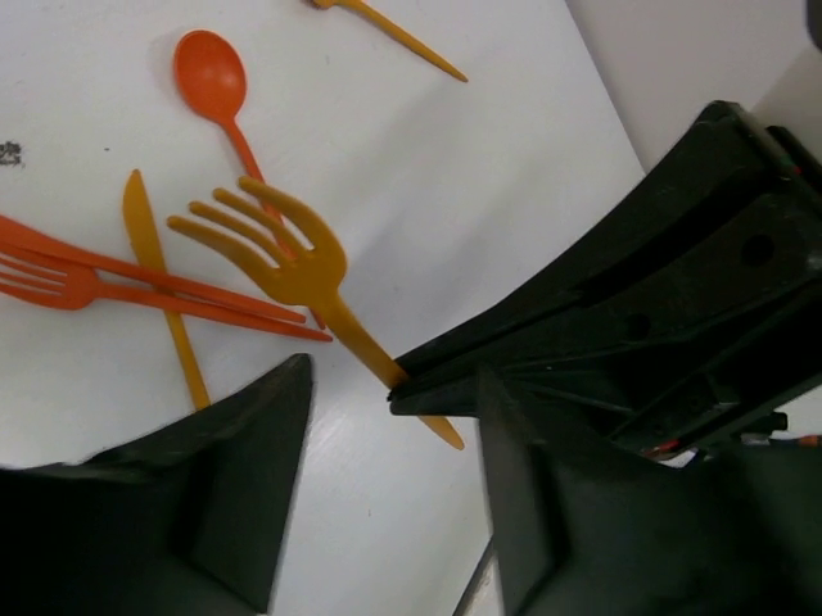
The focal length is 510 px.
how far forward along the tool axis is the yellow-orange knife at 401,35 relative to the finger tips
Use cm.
Around 32.1 centimeters.
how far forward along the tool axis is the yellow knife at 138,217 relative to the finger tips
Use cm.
Around 11.3 centimeters.
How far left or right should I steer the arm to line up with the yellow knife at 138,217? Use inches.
5.2 inches to the left.
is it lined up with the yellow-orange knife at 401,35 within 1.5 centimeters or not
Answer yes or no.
No.
